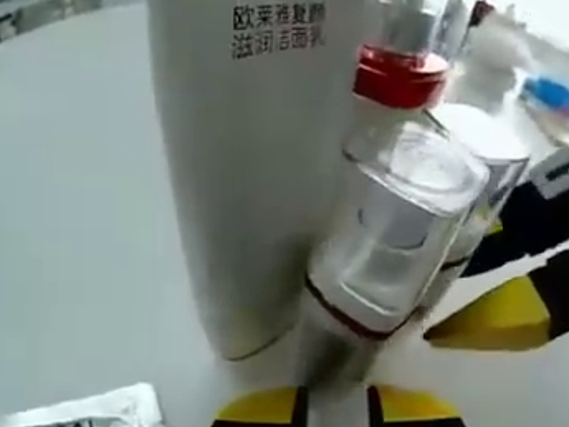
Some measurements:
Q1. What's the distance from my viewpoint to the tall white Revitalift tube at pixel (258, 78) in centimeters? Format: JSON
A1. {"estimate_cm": 5.6}

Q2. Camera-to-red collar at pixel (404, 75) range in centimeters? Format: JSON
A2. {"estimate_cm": 8.2}

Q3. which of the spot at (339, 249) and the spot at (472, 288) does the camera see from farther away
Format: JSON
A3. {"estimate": "spot at (472, 288)"}

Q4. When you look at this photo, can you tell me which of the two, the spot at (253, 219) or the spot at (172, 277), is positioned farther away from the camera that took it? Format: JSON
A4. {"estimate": "spot at (172, 277)"}

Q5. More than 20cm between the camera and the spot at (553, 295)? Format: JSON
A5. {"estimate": false}

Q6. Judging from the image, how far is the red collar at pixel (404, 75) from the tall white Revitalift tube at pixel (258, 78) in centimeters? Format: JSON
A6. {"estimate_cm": 4.6}

